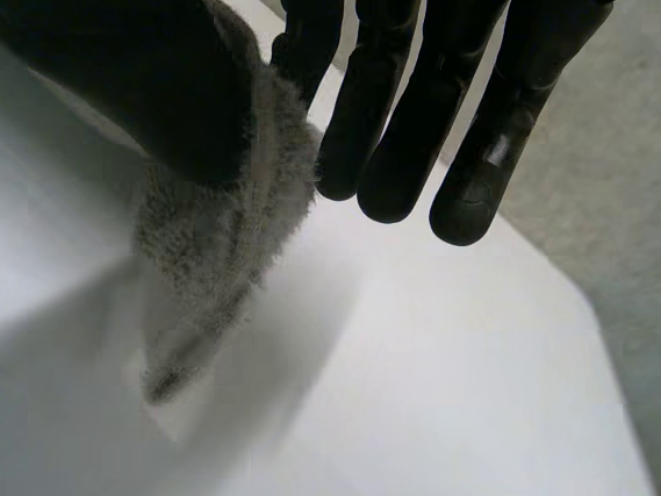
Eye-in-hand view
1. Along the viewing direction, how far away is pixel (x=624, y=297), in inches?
The camera is 26.0 in from pixel (x=624, y=297).
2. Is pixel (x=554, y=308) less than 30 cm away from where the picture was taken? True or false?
false
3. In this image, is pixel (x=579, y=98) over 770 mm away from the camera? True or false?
false
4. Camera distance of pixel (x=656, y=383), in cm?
That's 69.5 cm.
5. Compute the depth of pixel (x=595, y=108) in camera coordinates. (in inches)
Close to 22.9 in.
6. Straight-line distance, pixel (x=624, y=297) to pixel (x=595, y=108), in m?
About 0.275 m.
